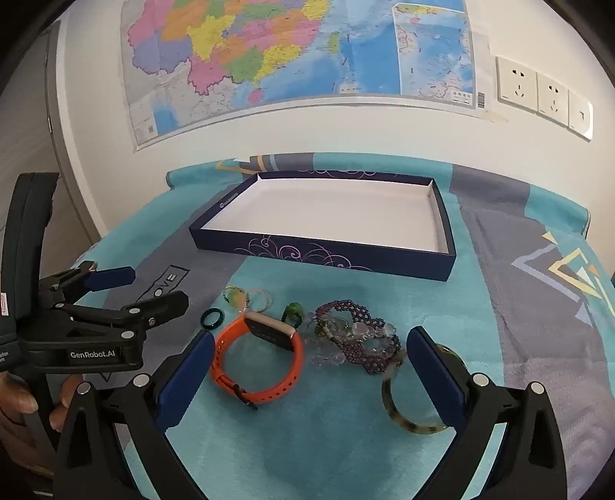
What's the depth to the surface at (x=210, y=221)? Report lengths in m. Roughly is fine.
Roughly 0.30 m.
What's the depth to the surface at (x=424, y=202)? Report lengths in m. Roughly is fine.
Roughly 0.31 m.
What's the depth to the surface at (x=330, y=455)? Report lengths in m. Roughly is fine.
Roughly 0.10 m.
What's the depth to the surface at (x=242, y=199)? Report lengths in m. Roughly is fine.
Roughly 0.36 m.
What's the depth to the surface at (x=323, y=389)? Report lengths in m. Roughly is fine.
Roughly 0.14 m.
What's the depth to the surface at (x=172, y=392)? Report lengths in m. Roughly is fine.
Roughly 0.06 m.
